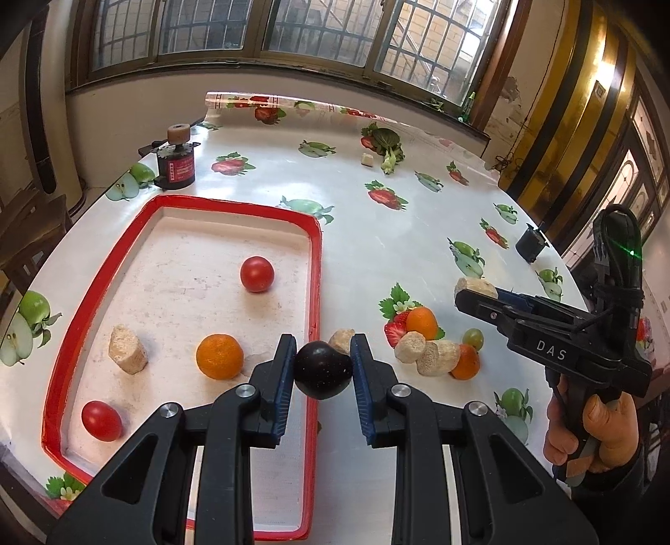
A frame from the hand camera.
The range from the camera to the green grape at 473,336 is 23.6 cm.
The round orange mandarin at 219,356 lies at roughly 16.1 cm from the camera.
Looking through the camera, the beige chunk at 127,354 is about 13.8 cm away.
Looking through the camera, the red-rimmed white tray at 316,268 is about 24.3 cm away.
